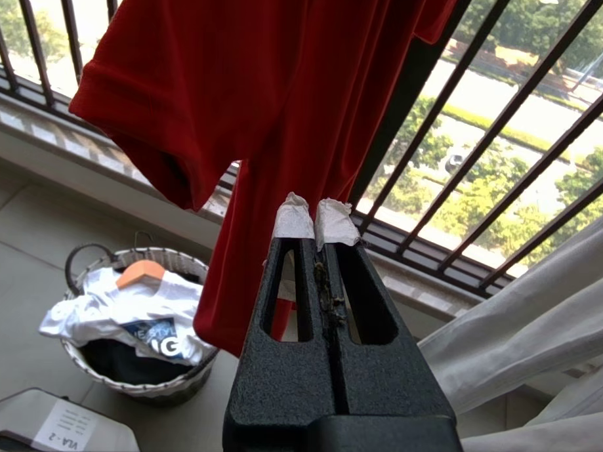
[request] Work out how far the white printed shirt at (117,312) is from the camera's viewpoint. Answer in cm. Tell me briefly.
[reply] 89.7 cm.
[request] What's the distance from my viewpoint to the laundry basket at (175,258), in cm? Answer in a sentence.
[reply] Its depth is about 103.2 cm.
[request] Determine the distance from the white printed shirt at (117,312) to the laundry basket at (175,258). Answer in cm. Tell me briefly.
[reply] Best guess: 19.3 cm.
[request] what is distance of the surface at (453,77) to the camera
Answer in cm. Answer in a sentence.
[reply] The surface at (453,77) sits about 83.3 cm away.
[request] distance from the surface at (14,147) to the surface at (431,267), in cm? Answer in a sentence.
[reply] I get 133.3 cm.
[request] depth check: the surface at (14,147) vs the surface at (590,150), which is farther
Answer in a sentence.
[reply] It's the surface at (14,147).
[request] Please verify whether the lens is less than 40 cm from the surface at (465,97). Answer yes or no.
[reply] No
[request] How far away does the surface at (402,297) sit from the point where this was shot, in cm? Tell me briefly.
[reply] Depth: 118.0 cm.
